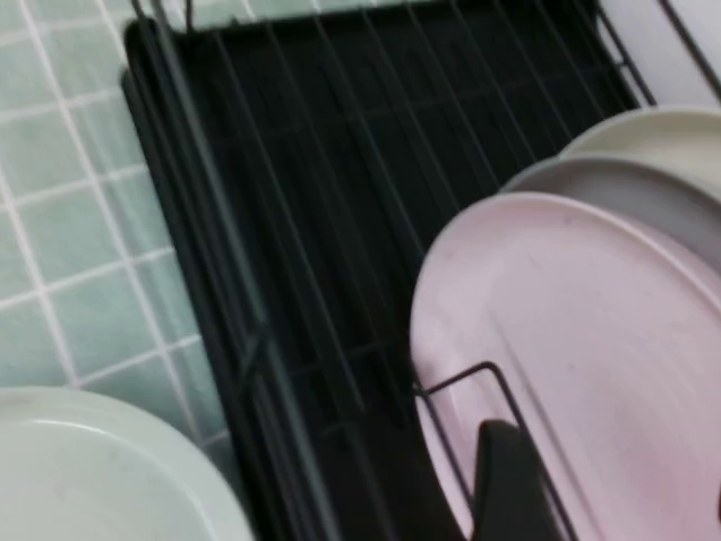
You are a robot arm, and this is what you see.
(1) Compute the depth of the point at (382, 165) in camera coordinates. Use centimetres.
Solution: 40.0 centimetres
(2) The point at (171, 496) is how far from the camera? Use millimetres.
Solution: 304 millimetres
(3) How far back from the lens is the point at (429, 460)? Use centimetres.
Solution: 34.0 centimetres
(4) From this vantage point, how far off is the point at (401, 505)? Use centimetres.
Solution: 32.9 centimetres
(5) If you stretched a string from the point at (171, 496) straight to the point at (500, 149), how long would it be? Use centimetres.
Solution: 27.4 centimetres
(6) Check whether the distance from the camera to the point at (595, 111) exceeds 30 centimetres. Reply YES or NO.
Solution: YES
